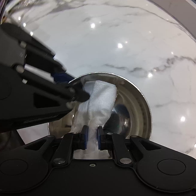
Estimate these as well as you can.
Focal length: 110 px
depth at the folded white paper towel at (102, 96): 5.6 in
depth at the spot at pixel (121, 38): 9.6 in
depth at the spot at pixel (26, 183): 1.2 in
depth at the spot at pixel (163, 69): 9.0 in
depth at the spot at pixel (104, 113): 5.5 in
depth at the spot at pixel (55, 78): 5.3 in
